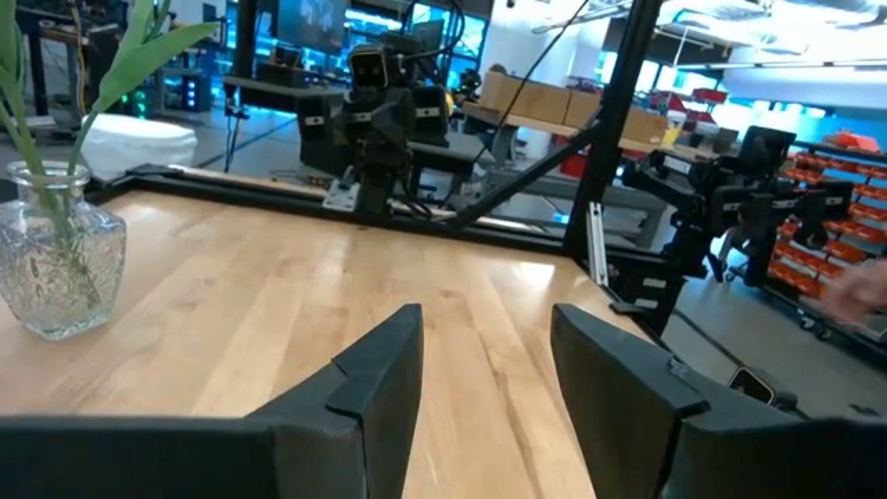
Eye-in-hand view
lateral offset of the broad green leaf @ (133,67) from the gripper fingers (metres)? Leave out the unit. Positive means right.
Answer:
-0.235
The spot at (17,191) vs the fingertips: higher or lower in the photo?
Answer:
higher
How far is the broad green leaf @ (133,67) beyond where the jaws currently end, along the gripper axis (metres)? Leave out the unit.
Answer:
0.247
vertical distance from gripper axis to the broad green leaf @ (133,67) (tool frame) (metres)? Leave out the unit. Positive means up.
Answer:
0.073
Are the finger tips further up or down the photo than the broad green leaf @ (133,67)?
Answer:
down
